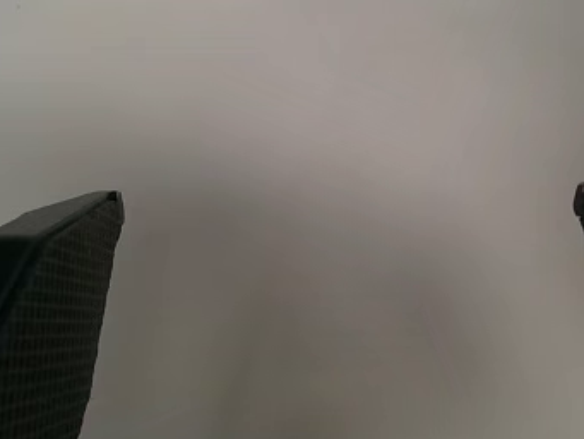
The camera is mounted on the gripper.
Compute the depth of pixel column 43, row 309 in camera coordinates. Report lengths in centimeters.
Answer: 7.3 cm
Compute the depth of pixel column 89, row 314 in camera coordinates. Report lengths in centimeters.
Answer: 8.9 cm
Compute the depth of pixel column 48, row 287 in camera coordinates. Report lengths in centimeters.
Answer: 7.5 cm
